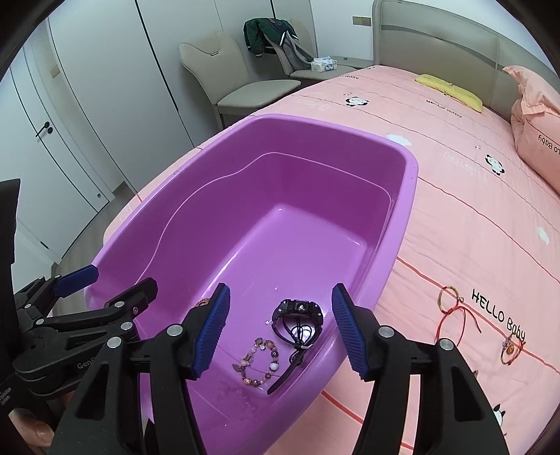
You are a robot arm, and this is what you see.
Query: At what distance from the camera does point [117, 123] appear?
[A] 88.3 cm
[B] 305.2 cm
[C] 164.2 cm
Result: [A]
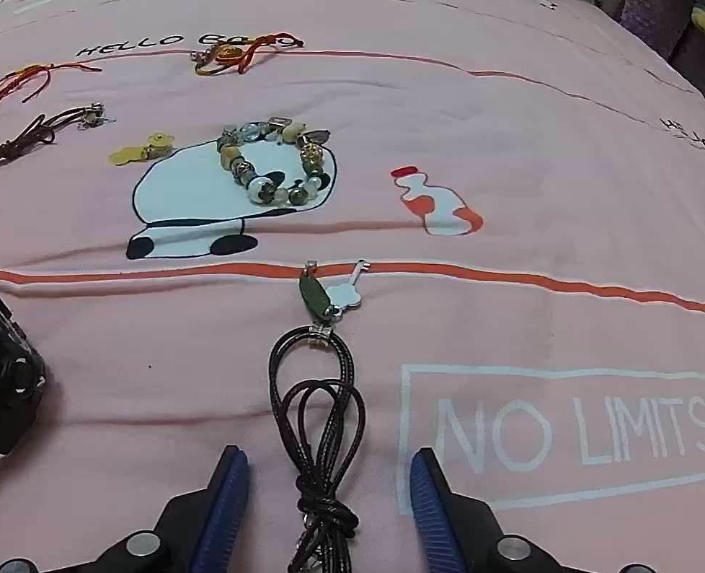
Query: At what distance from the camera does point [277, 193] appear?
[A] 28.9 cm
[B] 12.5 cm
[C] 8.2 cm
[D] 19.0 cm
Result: [D]
